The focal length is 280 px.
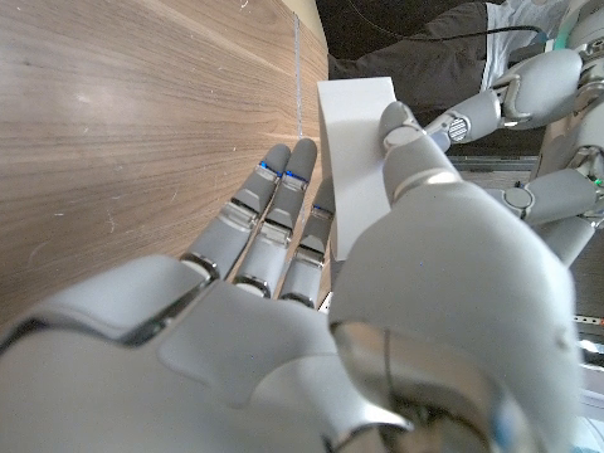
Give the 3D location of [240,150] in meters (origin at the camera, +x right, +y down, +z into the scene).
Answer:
(-0.091, -0.106, 0.439)

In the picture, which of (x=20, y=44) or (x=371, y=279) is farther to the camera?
(x=20, y=44)

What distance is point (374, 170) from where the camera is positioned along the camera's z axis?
123mm

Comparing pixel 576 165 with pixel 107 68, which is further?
pixel 107 68

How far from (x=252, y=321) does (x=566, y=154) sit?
0.629ft

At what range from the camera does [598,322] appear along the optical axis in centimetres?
207.2

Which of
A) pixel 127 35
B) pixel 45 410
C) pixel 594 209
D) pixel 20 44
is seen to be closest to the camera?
pixel 45 410

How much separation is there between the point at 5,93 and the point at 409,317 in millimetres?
271

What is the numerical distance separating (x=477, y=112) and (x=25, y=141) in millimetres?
302

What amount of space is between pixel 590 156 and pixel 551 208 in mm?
33

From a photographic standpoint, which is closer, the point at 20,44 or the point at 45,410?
the point at 45,410

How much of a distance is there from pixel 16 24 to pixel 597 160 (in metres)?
0.352

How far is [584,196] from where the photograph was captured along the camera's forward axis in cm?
13.3

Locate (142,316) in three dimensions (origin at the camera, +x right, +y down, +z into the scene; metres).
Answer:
(-0.035, 0.019, 0.065)

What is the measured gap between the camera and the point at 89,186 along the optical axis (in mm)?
244

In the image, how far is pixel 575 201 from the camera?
134 mm

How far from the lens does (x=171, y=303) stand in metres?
0.071

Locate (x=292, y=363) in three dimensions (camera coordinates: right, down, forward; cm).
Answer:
(-0.2, 2.8, 6.1)

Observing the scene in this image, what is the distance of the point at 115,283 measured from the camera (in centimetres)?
6.9

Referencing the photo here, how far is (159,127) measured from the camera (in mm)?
304

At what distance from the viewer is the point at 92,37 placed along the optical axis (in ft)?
0.795

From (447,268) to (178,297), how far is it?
0.208 feet

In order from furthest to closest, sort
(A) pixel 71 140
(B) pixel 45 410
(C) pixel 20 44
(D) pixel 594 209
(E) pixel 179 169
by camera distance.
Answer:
(E) pixel 179 169 > (A) pixel 71 140 > (C) pixel 20 44 > (D) pixel 594 209 > (B) pixel 45 410
